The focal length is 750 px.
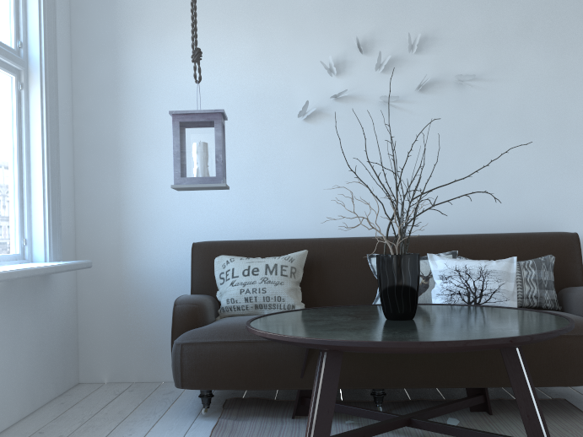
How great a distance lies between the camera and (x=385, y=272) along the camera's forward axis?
3055 mm

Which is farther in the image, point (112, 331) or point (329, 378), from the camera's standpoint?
point (112, 331)

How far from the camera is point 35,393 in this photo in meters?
3.77

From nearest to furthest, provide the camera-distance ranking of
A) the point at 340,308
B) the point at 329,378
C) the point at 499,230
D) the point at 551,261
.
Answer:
the point at 329,378, the point at 340,308, the point at 551,261, the point at 499,230

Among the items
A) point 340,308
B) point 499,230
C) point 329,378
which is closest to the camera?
point 329,378

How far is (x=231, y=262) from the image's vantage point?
13.3 feet

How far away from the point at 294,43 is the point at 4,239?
1998mm

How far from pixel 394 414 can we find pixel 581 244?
1.86 meters

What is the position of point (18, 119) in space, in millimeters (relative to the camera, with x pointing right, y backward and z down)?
(-1403, -3804, -510)

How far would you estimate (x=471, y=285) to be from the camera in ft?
12.4

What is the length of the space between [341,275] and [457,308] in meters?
0.81

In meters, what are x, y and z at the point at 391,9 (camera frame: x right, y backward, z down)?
(0.58, -4.42, -1.22)

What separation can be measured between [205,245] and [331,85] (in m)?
1.20

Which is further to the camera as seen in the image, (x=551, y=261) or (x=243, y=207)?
(x=243, y=207)

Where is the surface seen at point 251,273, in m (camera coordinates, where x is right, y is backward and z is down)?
(-0.21, -3.96, 0.29)

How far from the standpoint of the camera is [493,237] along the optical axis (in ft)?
13.6

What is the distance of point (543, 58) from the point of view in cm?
438

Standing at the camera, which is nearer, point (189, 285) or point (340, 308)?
point (340, 308)

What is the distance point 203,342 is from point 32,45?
5.91ft

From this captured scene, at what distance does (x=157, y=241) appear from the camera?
445 cm

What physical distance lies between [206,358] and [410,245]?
1.36m

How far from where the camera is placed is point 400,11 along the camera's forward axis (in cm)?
442

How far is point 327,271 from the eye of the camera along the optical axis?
4.13 metres
